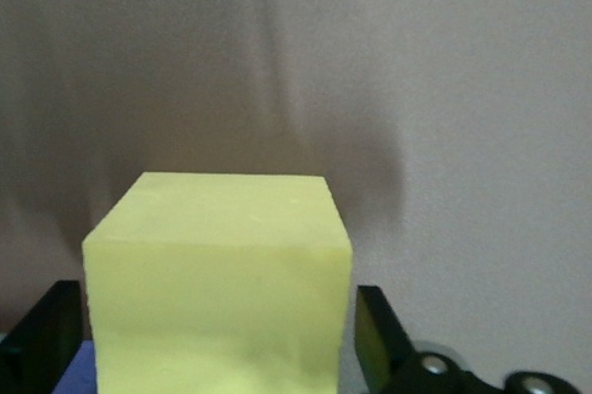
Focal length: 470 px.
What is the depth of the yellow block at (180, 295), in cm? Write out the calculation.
True size ≈ 6.1 cm
Opposite edges: (88, 295), (347, 295)
Size in the image = 347 − 88 = 259 px
Depth = focal length × true size ÷ size in the image = 470 × 6.1 ÷ 259 = 11.1 cm
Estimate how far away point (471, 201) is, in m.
0.165
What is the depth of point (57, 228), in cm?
17.5
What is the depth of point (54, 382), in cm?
13.1
